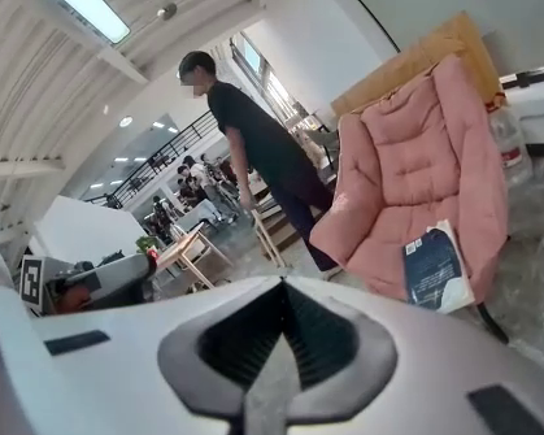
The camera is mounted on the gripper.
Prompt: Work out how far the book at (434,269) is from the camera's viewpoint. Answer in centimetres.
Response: I'd say 43.0 cm.

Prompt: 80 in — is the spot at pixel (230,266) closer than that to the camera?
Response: no

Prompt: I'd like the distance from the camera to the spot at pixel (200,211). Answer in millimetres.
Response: Roughly 3278 mm from the viewpoint.

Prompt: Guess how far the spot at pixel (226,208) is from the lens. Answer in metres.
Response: Estimated at 3.451 m.

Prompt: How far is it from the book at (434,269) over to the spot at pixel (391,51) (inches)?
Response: Roughly 74.3 in in a straight line.

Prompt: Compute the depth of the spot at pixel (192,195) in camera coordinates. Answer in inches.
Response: Roughly 131.3 in.

